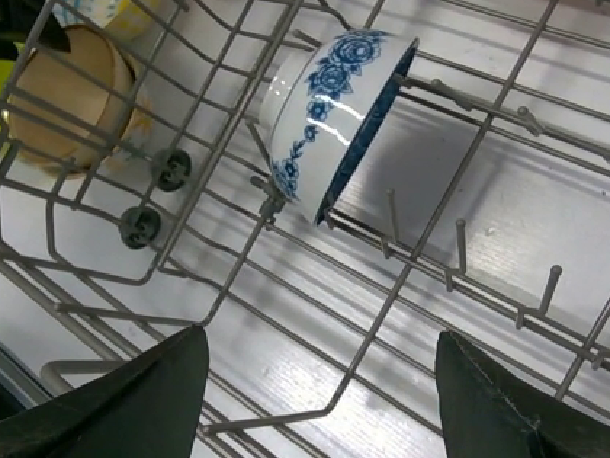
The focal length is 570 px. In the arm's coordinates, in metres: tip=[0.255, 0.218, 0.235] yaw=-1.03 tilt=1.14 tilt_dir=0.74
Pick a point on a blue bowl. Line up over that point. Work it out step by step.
Blue bowl: pixel (334, 106)
Where the gripper would land: (478, 376)
Error right in the picture ~ -0.038 m
Error up in the picture ~ 0.123 m
Picture right, in the arm's axes = (cos(yaw), sin(yaw)) = (cos(-1.03), sin(-1.03)) = (0.515, -0.857)
Picture up, in the arm's axes = (-sin(yaw), cos(yaw)) = (0.857, 0.515)
Move = error right * picture right + error up * picture up = -0.038 * (0.515, -0.857) + 0.123 * (0.857, 0.515) = (0.086, 0.096) m
Target = tip + move = (0.255, 0.218) + (0.086, 0.096) = (0.341, 0.314) m
Distance to move = sqrt(0.086**2 + 0.096**2) = 0.129 m
Lined up to begin with (within 0.02 m)? 0.129 >= 0.02, so no
